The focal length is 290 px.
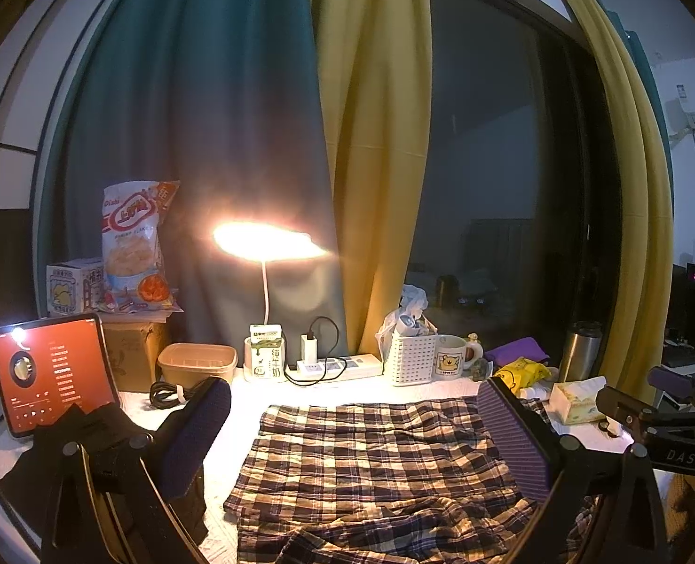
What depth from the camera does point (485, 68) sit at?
0.819 m

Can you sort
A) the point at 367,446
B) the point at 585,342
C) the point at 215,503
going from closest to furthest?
the point at 215,503 < the point at 367,446 < the point at 585,342

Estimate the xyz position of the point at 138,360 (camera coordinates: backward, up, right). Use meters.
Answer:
(-0.414, -0.137, -0.383)

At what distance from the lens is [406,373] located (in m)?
0.582

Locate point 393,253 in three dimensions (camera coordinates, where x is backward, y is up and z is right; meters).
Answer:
(-0.598, 0.060, 0.096)

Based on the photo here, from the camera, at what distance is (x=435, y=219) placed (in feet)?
2.739

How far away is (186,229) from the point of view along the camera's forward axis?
53.9 cm

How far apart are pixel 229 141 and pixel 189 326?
0.414 metres

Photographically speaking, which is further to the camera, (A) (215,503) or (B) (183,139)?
(B) (183,139)

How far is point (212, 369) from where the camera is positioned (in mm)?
483

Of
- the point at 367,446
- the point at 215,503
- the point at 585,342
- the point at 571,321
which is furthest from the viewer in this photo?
the point at 571,321

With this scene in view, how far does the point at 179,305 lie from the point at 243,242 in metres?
0.264

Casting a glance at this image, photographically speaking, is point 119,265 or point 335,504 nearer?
point 335,504

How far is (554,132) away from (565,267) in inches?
22.98

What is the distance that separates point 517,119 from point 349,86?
2.661 ft

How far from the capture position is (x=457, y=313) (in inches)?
34.91

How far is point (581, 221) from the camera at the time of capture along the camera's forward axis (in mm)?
825

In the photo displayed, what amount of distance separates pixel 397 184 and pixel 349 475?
1.686 ft

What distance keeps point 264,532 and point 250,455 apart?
0.141 meters

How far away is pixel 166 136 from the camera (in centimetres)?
48.9

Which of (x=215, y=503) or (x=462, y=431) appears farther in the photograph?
(x=462, y=431)

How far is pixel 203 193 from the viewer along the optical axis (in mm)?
517

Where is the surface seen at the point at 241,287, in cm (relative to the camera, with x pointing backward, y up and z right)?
(-57.7, -1.0, -22.1)
